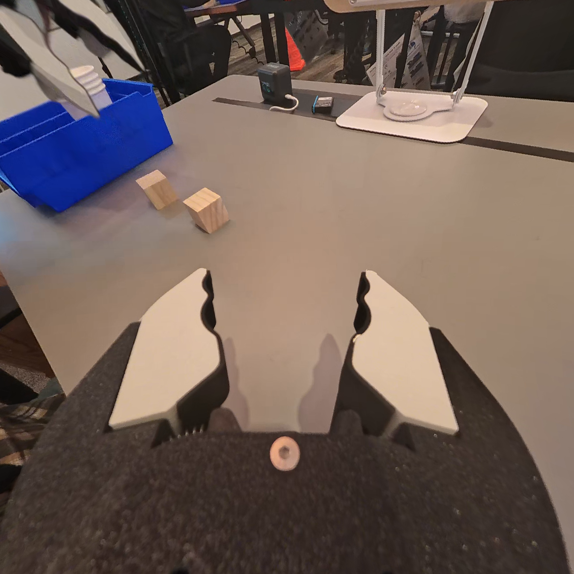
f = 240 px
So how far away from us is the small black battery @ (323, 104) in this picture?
0.504 meters
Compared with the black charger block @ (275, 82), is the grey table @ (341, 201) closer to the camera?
yes
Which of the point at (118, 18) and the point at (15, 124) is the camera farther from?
the point at (118, 18)
